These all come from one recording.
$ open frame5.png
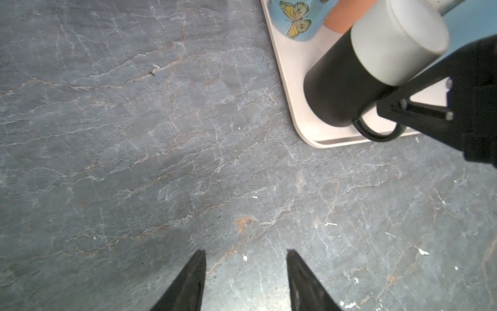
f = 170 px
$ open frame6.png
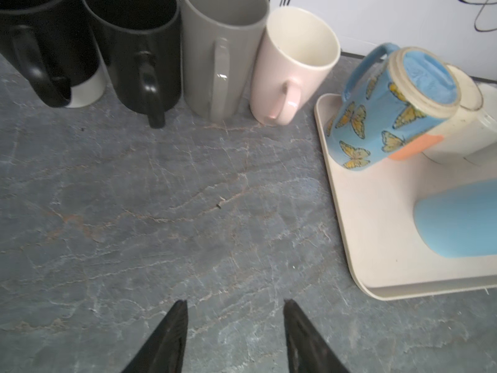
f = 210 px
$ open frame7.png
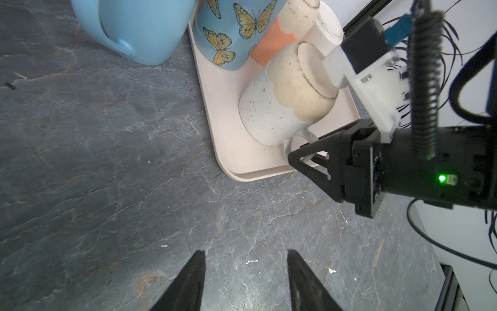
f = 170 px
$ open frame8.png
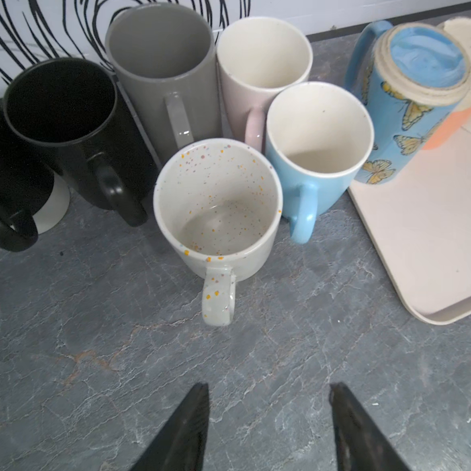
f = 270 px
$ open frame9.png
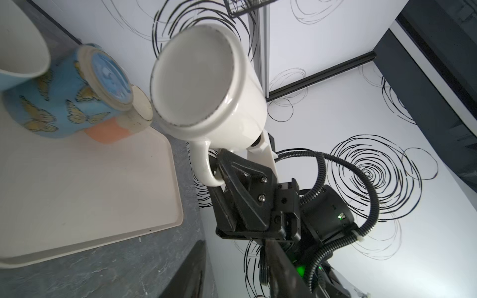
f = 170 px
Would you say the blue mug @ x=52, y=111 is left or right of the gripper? left
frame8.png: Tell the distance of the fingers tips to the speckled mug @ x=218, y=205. about 20.9 centimetres
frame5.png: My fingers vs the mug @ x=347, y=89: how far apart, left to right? 10.6 centimetres to the right
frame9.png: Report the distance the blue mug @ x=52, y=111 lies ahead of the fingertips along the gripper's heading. about 14.8 centimetres
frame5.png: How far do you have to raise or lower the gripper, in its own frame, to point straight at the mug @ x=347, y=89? 6.7 centimetres up
